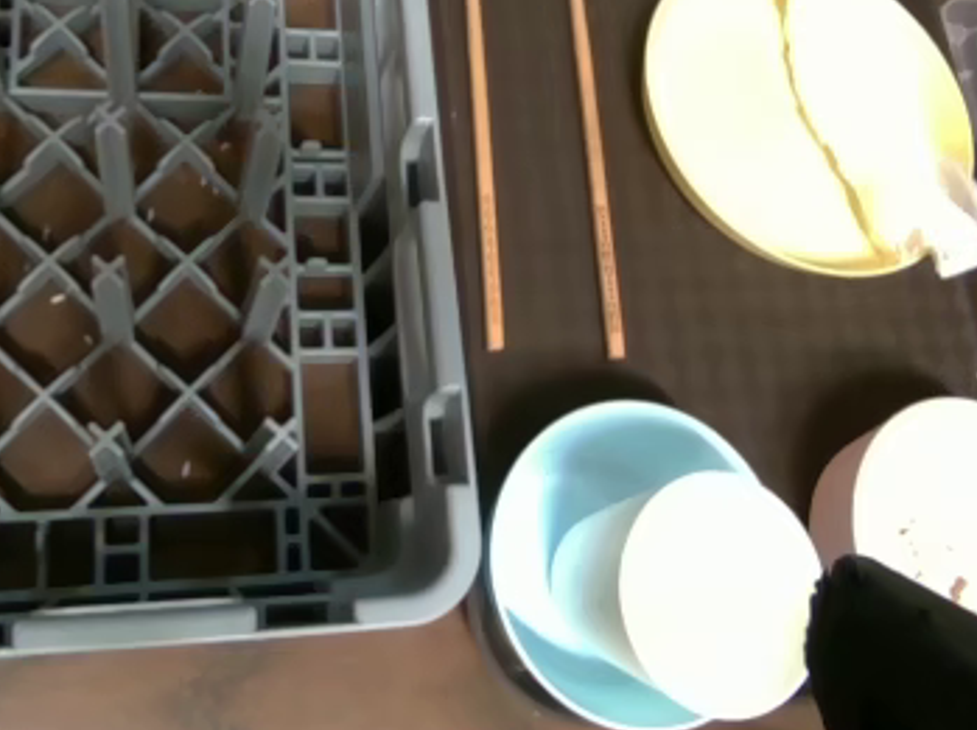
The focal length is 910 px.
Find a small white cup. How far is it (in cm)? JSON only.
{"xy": [726, 594], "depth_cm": 29.6}
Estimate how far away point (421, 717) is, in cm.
35.3
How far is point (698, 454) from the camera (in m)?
0.362
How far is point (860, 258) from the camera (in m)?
0.446
